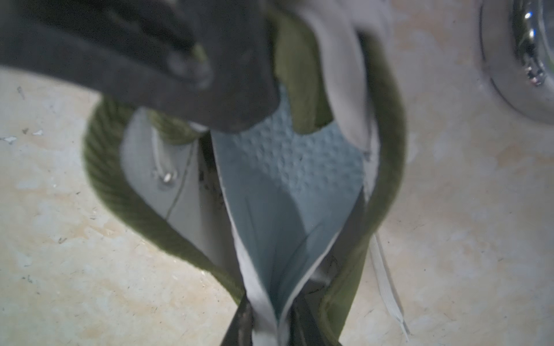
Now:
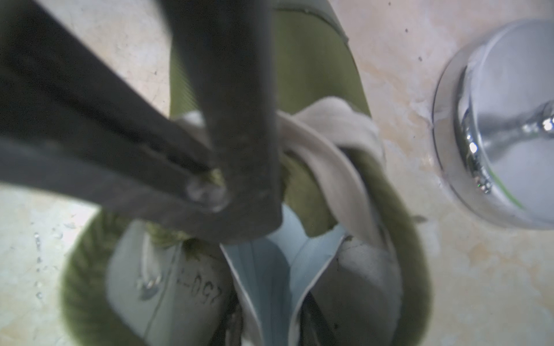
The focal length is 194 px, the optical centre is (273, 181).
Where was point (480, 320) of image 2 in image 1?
[496, 218]
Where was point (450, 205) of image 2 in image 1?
[486, 103]
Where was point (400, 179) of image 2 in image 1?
[429, 78]
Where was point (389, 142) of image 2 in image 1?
[420, 34]
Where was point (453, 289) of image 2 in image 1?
[472, 190]
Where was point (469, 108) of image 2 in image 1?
out of view
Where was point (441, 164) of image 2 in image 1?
[484, 54]
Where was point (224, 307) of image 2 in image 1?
moved
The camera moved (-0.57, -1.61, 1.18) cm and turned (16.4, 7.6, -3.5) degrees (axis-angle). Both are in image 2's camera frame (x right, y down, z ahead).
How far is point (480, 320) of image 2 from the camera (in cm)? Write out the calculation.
Match in image 1: (496, 218)
Lens distortion: small, but non-square pixels can throw off triangulation
Depth by eye ≈ 14.3 cm
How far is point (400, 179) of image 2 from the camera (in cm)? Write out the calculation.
Match in image 1: (429, 78)
Lens distortion: small, but non-square pixels can throw off triangulation
Depth by eye ≈ 14.1 cm
